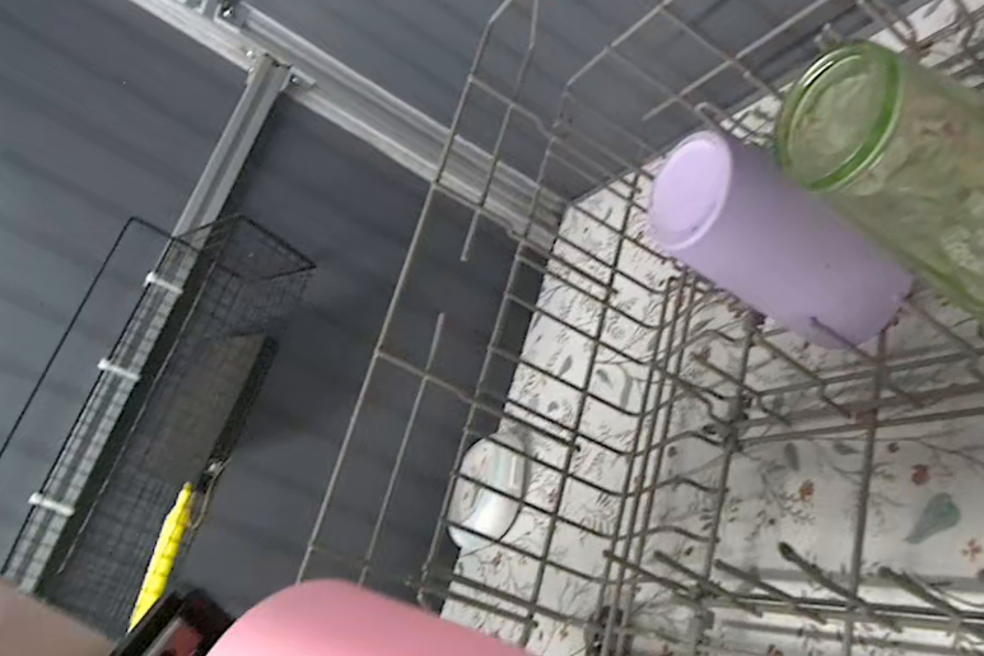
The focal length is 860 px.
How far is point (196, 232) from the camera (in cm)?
88.2
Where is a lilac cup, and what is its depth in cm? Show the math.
Position in the image: (749, 229)
Opposite edges: (662, 169), (893, 315)
Size in the image = √((893 − 662)² + (315 − 169)²) = 273 px
Physical size ≈ 14.4 cm
Depth = focal length × physical size / size in the image = 860 × 14.4 / 273 = 45.4 cm
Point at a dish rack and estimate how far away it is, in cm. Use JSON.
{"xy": [766, 516], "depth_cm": 53.7}
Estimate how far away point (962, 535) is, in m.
0.417
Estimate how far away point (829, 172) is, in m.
0.335
